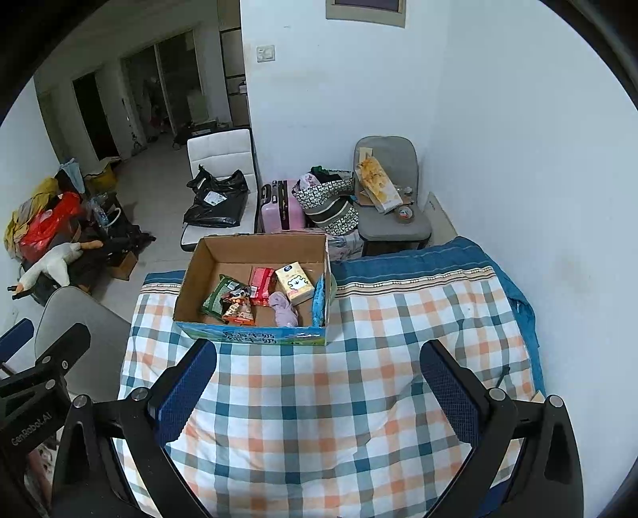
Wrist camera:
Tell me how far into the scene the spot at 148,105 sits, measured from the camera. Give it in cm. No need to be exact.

approximately 311 cm

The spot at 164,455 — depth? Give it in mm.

approximately 44 mm

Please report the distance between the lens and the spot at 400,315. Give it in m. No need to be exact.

approximately 0.58 m

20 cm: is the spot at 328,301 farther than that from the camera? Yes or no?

yes

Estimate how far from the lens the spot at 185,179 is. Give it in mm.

approximately 2420 mm

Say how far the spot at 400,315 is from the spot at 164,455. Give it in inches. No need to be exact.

approximately 23 in

